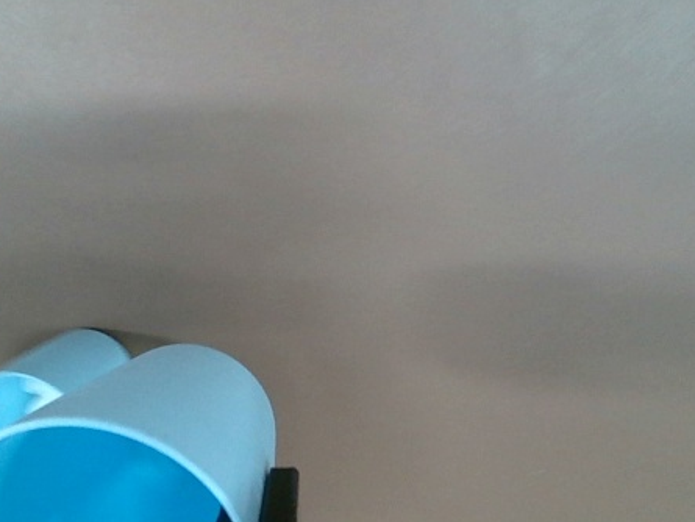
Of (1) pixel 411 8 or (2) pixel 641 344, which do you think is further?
(2) pixel 641 344

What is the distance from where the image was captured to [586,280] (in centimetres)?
34.6

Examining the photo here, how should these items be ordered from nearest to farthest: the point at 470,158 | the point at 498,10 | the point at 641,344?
1. the point at 498,10
2. the point at 470,158
3. the point at 641,344

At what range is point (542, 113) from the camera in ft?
1.059

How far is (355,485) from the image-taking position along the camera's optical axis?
1.308ft

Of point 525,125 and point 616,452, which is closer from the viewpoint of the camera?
point 525,125

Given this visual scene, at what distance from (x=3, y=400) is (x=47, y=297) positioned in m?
0.089

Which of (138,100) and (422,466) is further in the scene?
(422,466)

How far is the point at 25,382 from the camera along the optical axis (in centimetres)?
29.8

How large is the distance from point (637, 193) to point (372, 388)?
7.31 inches

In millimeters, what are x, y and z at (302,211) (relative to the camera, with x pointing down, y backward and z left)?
(-28, -348, 27)

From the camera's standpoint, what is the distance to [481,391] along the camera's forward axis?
371 mm

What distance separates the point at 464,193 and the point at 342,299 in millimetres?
93

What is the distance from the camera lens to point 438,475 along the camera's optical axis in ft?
1.282

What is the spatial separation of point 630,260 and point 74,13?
0.335 meters

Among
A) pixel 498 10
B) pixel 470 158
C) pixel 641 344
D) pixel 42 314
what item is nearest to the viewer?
pixel 498 10

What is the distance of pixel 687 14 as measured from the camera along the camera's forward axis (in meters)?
0.304

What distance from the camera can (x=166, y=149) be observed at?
344 mm

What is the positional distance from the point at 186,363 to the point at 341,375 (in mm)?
221

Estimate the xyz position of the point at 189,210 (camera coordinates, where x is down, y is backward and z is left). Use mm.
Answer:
(-30, -354, 94)

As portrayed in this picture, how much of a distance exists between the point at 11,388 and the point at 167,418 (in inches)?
9.03

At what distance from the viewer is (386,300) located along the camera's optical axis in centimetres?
36.0

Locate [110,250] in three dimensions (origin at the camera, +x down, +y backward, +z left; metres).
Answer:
(-0.006, -0.365, 0.147)
